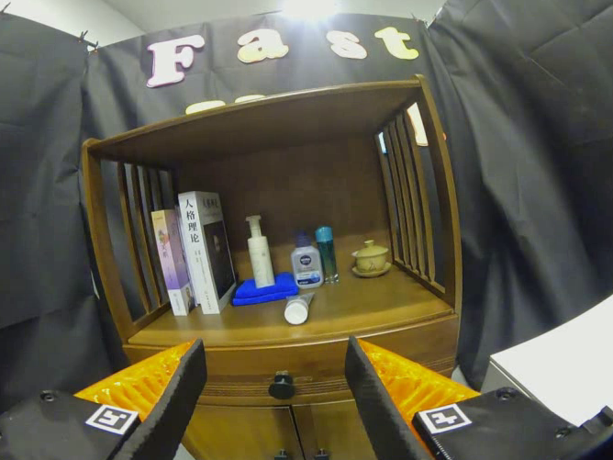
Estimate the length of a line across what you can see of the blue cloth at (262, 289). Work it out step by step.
Actual size ~ 12.9 cm
Opposite edges: (234, 295), (295, 283)
Size in the image = sqrt((295 - 234)**2 + (295 - 283)**2) = 62 px
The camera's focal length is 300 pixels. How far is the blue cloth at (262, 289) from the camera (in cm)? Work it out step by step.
Depth = focal length * actual size / size in the image = 300 * 12.9 / 62 = 62.4 cm
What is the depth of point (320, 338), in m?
0.395
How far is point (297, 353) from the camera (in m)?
0.387
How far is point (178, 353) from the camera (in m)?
0.122
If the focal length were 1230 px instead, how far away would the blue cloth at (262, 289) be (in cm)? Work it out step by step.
Depth = focal length * actual size / size in the image = 1230 * 12.9 / 62 = 255.9 cm
